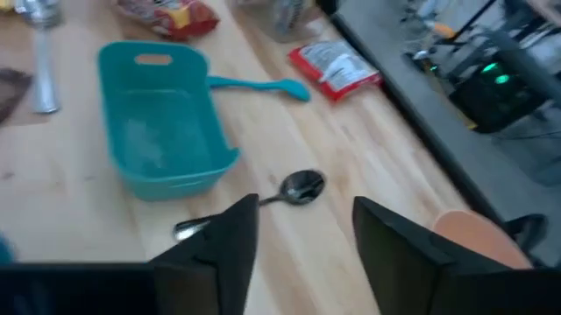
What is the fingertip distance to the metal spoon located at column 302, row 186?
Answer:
21.0cm
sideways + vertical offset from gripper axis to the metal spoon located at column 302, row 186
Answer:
right: 1.4cm, down: 8.5cm
